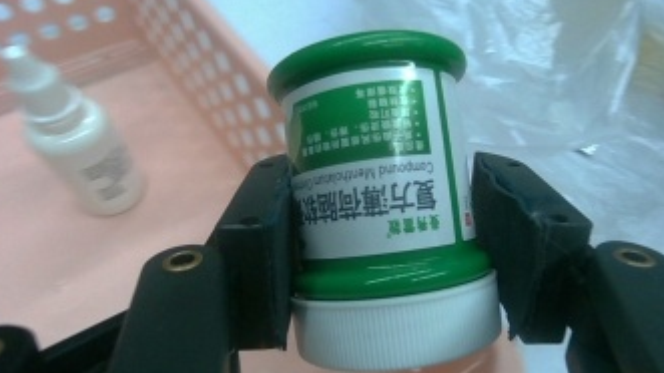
> How wide is the white dropper bottle from the gripper's point of view? (Unit: cm) Reply in plain English.
Width-wise, the white dropper bottle comes in at 2.9cm.
> Can u tell how long the white dropper bottle is
(Unit: cm) Reply in plain English.
The object referred to as the white dropper bottle is roughly 8.2cm long.
> Could you work out the distance between the white dropper bottle at pixel x=71, y=135 and the white cap at pixel x=414, y=331? (Unit: cm) Reply in plain English.
A straight line from the white dropper bottle at pixel x=71, y=135 to the white cap at pixel x=414, y=331 would be 15.9cm long.
